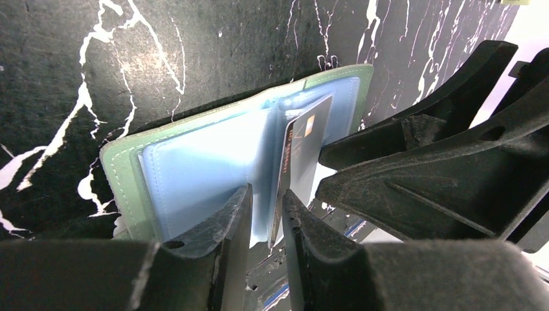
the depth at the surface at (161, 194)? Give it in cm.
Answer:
11.1 cm.
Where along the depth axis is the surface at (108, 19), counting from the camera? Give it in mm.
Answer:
79 mm.
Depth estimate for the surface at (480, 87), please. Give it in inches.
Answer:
6.2 in.
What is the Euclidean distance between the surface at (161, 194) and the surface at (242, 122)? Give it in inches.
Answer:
1.8 in.
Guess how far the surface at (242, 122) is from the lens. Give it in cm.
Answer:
12.7 cm.
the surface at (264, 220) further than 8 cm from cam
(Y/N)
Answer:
Y.
